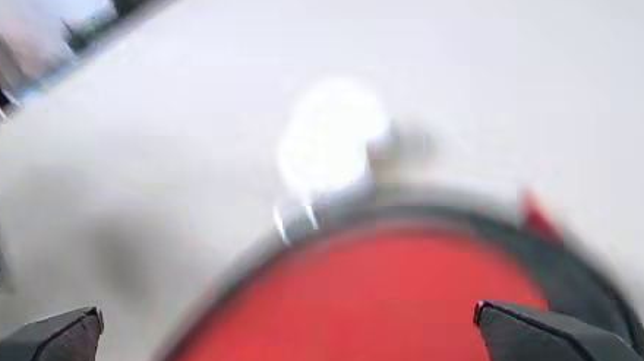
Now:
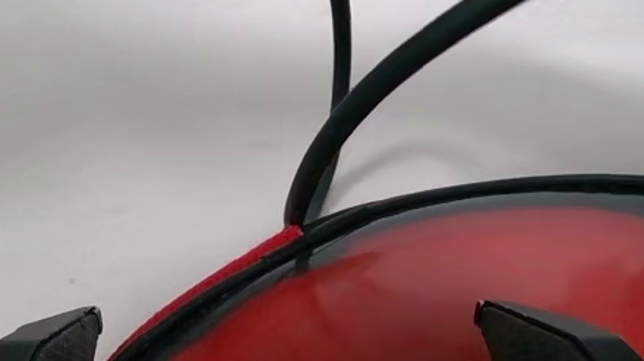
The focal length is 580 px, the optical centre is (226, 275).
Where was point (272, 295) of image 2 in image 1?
[195, 360]
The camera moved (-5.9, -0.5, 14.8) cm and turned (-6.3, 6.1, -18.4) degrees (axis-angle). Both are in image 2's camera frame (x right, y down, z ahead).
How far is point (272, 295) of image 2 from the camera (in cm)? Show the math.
Match in image 1: (195, 360)
Lens distortion: small
With the camera's turn undone = (195, 360) rotated by (6.3, -6.1, 18.4) degrees = (119, 273)
Shift in x = 119 − 272 = -153 px
Pixels from centre = 119 − 226 = -107 px
Depth = (focal length × move right − pixels from centre × move ahead) / shift = (580 × (-5.9) − (-107) × 14.8) / (-153) = (-3422 − (-1583.6)) / (-153) = -1838.4 / (-153) = 12.0 cm
